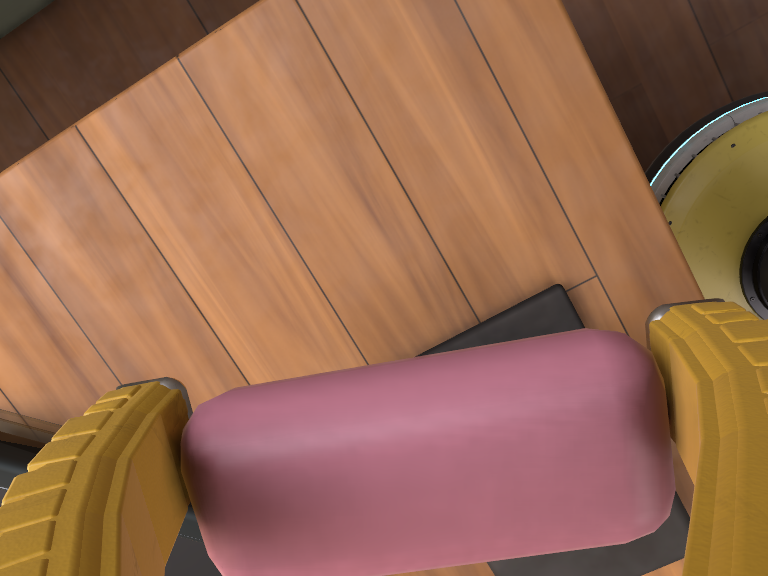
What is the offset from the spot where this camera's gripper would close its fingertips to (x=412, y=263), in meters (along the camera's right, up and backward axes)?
(0.013, 0.044, -0.322)

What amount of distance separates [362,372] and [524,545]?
5.1 cm

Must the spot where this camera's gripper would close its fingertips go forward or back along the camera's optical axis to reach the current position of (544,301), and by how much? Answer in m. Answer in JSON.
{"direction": "forward", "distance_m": 0.311}

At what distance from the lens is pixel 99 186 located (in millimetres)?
486

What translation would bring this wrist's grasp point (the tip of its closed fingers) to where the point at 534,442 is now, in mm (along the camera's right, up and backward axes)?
(23, -5, 30)

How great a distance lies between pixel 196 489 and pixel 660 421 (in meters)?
0.100

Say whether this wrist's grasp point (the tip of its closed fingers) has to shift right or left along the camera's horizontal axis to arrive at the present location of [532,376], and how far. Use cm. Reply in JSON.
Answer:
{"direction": "right", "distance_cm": 2.3}

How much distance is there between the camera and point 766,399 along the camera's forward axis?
4.11 inches

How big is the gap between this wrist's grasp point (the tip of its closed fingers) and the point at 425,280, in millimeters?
327

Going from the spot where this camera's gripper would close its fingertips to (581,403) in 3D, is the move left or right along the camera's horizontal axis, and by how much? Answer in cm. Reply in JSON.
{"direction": "right", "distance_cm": 3.2}

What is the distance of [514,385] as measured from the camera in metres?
0.137

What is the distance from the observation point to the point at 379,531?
0.144 metres

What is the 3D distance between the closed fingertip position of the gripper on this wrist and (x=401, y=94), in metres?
0.329

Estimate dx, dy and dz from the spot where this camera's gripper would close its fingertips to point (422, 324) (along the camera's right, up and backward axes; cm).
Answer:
(2.1, -0.1, -33.4)

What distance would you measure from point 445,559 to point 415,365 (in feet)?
0.141

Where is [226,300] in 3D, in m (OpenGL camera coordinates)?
(-0.119, -0.009, -0.504)

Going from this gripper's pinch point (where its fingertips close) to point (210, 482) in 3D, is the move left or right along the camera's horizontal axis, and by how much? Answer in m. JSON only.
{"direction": "left", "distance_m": 0.045}

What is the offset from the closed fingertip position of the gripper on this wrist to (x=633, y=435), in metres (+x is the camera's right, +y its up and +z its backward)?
(0.042, -0.004, 0.031)

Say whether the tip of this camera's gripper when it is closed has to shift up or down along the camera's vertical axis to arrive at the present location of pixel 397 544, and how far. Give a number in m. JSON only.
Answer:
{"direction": "down", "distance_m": 0.029}

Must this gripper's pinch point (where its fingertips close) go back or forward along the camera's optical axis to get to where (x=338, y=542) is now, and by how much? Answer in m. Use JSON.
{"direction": "back", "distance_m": 0.021}
